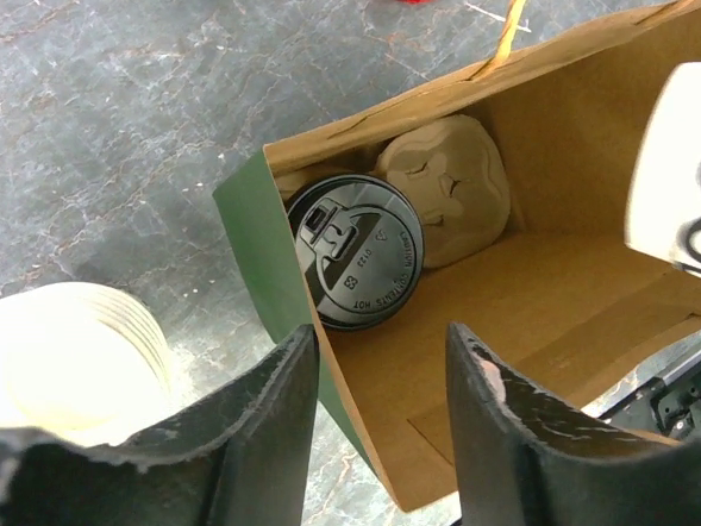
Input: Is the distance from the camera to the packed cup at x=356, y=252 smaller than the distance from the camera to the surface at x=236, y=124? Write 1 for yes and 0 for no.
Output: 1
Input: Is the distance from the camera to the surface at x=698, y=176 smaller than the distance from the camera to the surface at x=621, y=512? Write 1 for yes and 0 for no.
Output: 0
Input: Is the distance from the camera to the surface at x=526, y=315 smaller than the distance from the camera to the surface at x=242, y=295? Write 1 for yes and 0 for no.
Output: 1
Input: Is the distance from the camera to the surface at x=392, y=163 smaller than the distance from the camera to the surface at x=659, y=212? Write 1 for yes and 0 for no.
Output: 0
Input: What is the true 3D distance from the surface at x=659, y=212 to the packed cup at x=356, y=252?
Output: 16.3 cm
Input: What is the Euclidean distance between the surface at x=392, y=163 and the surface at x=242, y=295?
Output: 15.1 cm
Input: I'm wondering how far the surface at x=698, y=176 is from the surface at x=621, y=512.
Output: 12.6 cm
